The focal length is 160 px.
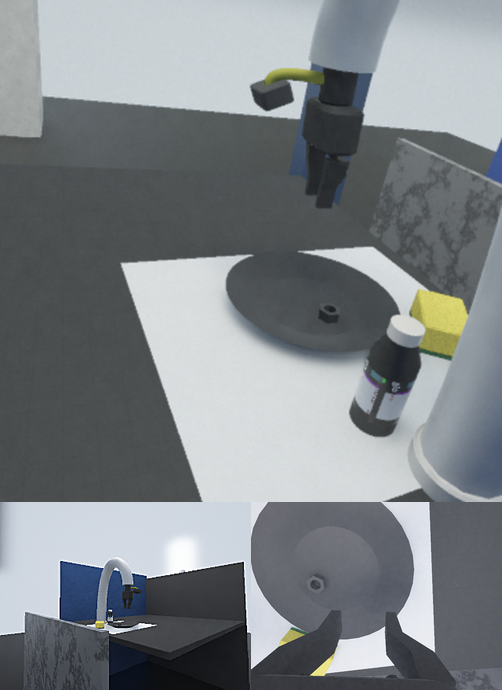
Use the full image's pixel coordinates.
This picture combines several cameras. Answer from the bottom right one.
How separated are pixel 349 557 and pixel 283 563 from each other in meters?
0.10

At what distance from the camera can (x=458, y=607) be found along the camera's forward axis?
0.922 ft

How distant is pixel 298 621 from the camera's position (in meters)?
0.28

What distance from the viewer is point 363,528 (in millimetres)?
221

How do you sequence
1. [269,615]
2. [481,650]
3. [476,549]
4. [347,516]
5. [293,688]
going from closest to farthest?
[293,688] < [347,516] < [476,549] < [269,615] < [481,650]

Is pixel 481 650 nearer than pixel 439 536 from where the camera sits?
No

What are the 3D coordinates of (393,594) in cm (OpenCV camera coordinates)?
(2.7, -0.3, 25.6)

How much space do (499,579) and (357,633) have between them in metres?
0.25

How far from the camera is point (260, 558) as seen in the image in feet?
0.76

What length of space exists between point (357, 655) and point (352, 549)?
21.4 centimetres

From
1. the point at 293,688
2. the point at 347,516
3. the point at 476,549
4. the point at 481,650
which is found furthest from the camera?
the point at 481,650

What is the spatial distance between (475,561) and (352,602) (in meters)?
0.20

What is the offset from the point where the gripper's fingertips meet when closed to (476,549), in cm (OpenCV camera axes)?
(15.9, -9.1, 10.2)

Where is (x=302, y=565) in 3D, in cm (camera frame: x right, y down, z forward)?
(-11.4, -4.7, 24.8)

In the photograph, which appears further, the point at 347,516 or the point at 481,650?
the point at 481,650

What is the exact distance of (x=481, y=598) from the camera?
0.27m

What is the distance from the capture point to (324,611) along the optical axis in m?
0.28

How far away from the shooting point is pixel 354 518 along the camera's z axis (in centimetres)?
21.3

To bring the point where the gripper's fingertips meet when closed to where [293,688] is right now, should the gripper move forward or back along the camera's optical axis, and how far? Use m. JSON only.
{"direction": "back", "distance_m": 0.086}

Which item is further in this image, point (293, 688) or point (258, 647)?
point (258, 647)

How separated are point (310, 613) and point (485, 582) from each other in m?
0.30

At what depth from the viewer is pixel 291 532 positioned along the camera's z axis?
0.22 metres

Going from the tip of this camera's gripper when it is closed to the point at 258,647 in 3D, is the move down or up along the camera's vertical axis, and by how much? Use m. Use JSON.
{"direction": "down", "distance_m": 0.084}

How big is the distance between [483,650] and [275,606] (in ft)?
1.29

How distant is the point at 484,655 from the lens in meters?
0.33

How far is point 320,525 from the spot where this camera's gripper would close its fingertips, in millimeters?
162

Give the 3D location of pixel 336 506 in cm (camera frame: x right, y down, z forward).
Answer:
(-5.0, -11.5, 20.5)
